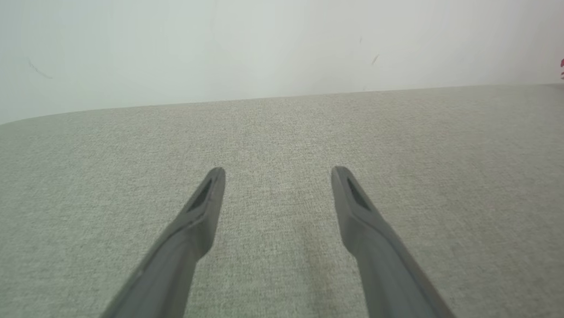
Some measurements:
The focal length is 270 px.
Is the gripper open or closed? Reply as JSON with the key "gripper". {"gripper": "open"}
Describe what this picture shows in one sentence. Two dark gripper fingers reach out over a bare, grey-green textured surface, with a pale wall behind it.
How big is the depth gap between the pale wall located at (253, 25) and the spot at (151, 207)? 10.8 inches
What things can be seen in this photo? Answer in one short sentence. Two dark gripper fingers, a grey-green textured surface, a pale wall and a bit of something red at the right edge.
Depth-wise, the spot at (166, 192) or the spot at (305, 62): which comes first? The spot at (166, 192)
